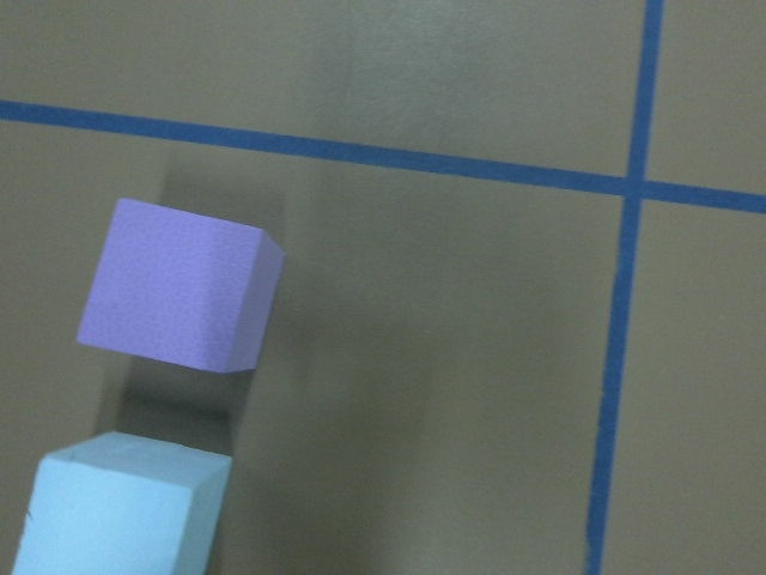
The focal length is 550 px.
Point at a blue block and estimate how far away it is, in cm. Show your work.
Location: (121, 509)
Opposite edges: (30, 503), (220, 503)
Size in pixels = 220 − 30 = 190 px
True size ≈ 7.8 cm
Distance = focal length × true size / size in pixels = 550 × 7.8 / 190 = 22.6 cm
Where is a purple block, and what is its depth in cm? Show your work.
Location: (181, 286)
Opposite edges: (97, 269), (268, 307)
Size in pixels = √((268 − 97)² + (307 − 269)²) = 175 px
True size ≈ 7.4 cm
Distance = focal length × true size / size in pixels = 550 × 7.4 / 175 = 23.3 cm
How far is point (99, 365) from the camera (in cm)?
27.6
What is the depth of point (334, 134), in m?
0.29
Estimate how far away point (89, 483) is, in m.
0.21
